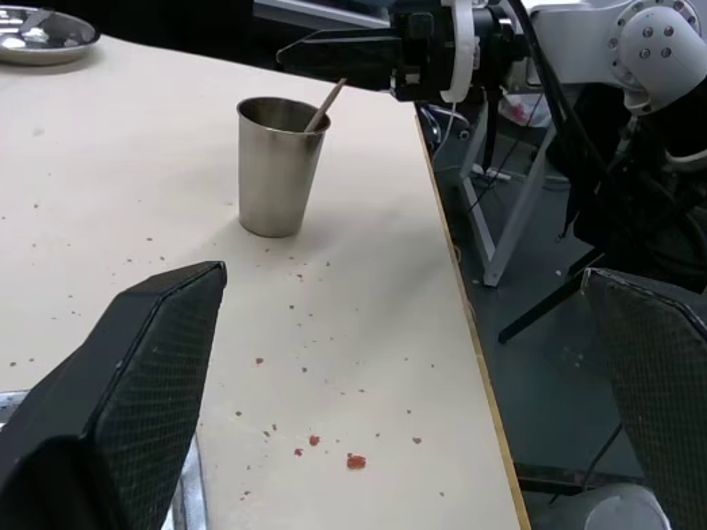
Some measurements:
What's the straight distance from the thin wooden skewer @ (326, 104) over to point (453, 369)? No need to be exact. roughly 191mm
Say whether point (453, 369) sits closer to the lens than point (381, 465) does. no
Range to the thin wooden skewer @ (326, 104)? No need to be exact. roughly 356mm
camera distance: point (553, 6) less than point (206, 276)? no
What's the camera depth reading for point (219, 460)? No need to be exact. roughly 237mm
